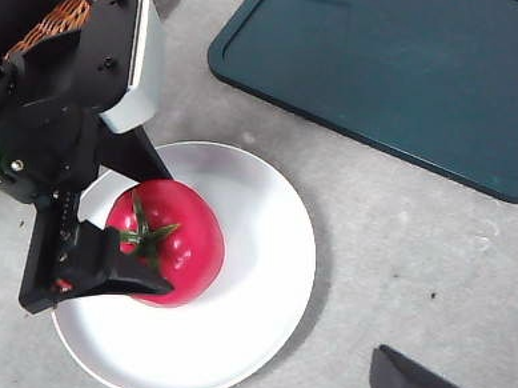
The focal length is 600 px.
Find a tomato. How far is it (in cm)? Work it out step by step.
Location: (180, 243)
Edge pixels: (146, 181), (190, 300)
Apparent size = sqrt((190 - 146)^2 + (300 - 181)^2) = 127 px
Physical size: about 8.0 cm
Depth = focal length * physical size / apparent size = 600 * 8.0 / 127 = 37.8 cm
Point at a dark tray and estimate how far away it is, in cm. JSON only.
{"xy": [454, 70], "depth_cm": 42.7}
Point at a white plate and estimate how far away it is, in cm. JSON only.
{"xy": [195, 350], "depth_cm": 38.8}
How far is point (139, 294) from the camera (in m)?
0.348
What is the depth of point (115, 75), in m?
0.250
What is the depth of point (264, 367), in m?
0.376
